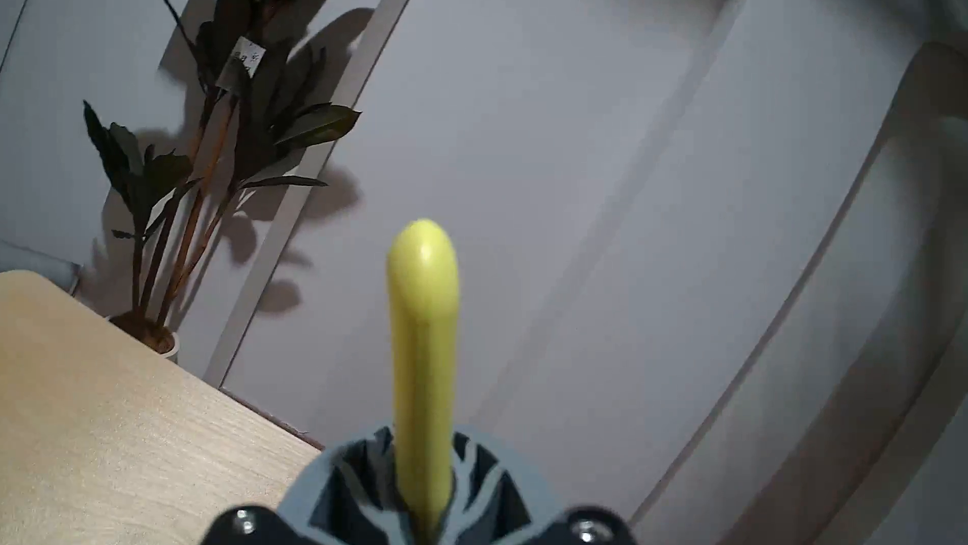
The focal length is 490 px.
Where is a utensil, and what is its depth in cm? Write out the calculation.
Pixel: (422, 345)
Opposite edges: (392, 386), (455, 384)
Apparent size = √((455 - 392)² + (386 - 384)²) = 63 px
True size ≈ 1.0 cm
Depth = focal length × true size / apparent size = 490 × 1.0 / 63 = 7.8 cm
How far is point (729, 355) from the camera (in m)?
1.263
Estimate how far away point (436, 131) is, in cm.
143.1
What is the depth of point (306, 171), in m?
1.388
